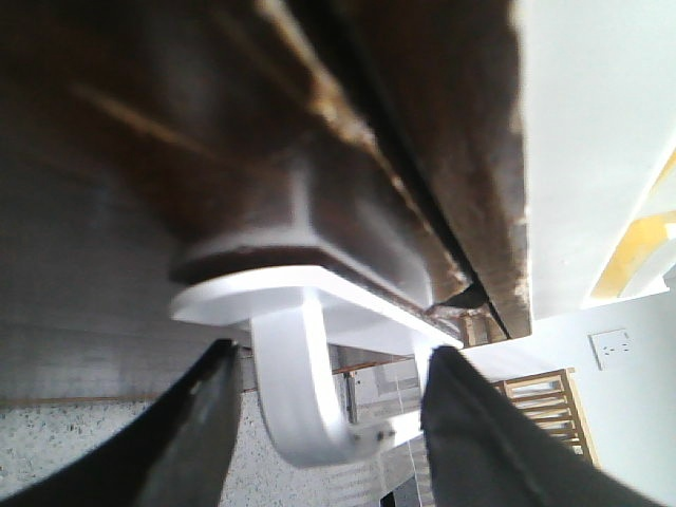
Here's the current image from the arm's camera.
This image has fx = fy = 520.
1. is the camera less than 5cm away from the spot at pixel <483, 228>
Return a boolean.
false
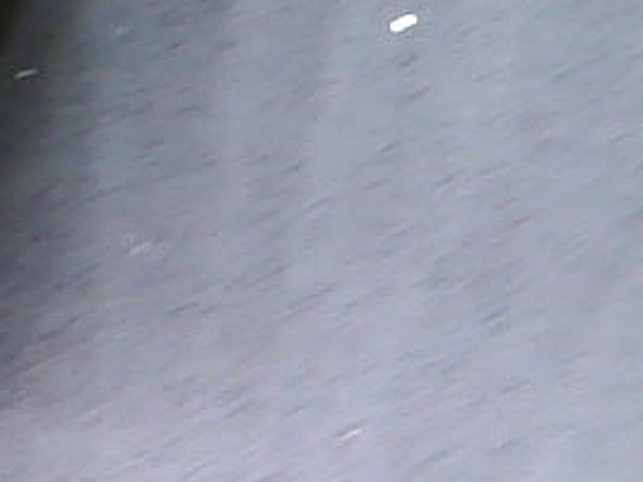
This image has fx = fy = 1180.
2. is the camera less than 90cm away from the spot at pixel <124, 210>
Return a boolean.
true
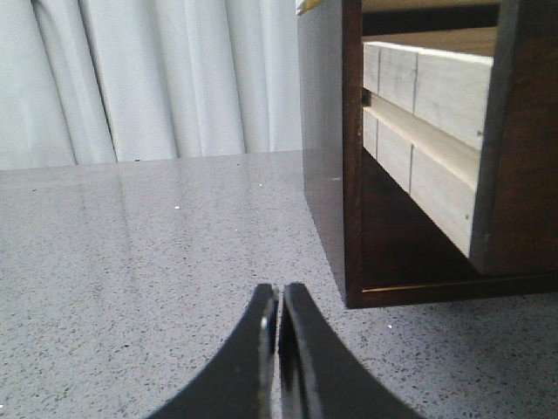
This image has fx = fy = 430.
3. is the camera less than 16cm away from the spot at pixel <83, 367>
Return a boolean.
false
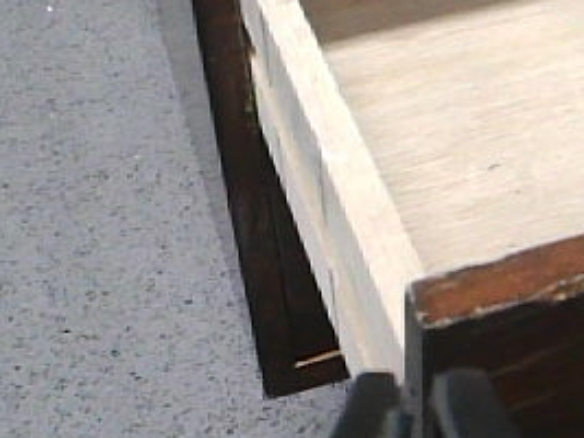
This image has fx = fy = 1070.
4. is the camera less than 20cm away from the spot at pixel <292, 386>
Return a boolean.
false
